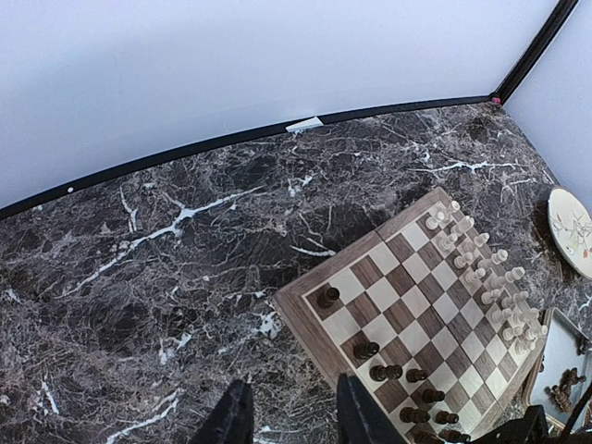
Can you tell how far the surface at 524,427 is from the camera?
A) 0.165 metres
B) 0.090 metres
A) 0.165 metres
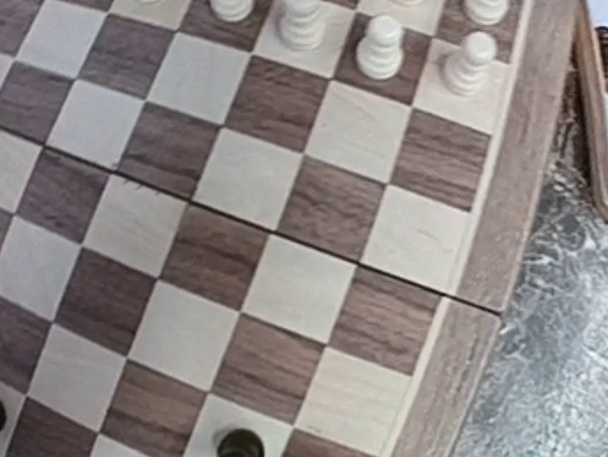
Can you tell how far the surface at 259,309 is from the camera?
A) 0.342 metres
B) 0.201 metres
B) 0.201 metres
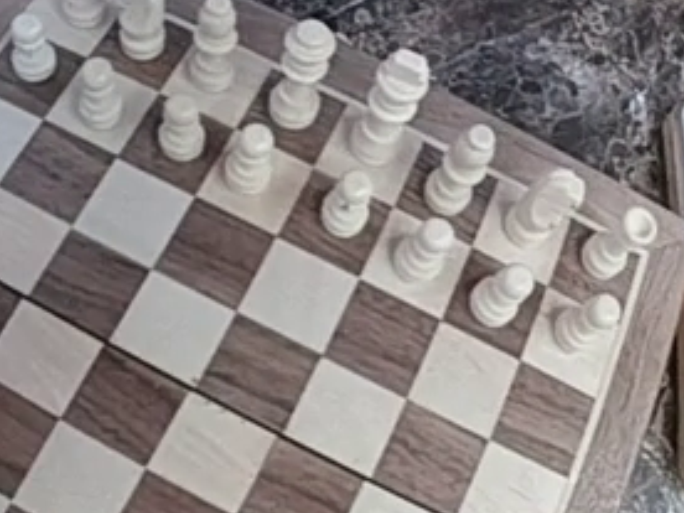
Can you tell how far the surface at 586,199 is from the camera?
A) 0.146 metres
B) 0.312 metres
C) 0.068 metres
B) 0.312 metres
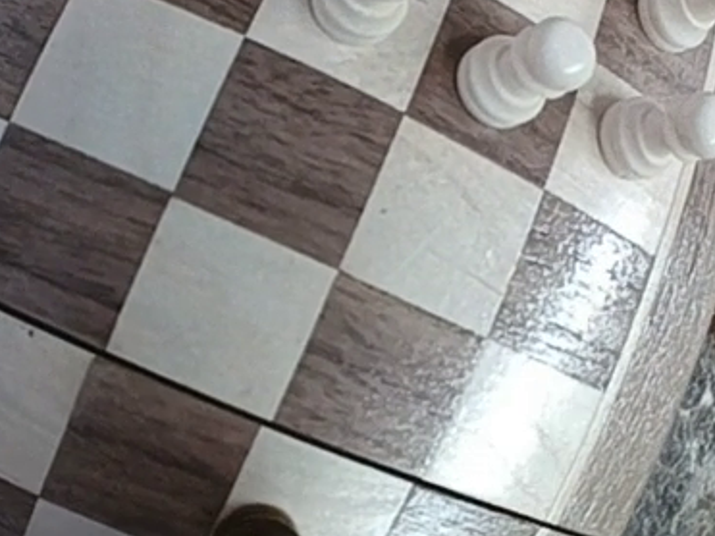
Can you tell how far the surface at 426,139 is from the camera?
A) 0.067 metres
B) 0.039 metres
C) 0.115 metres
C) 0.115 metres
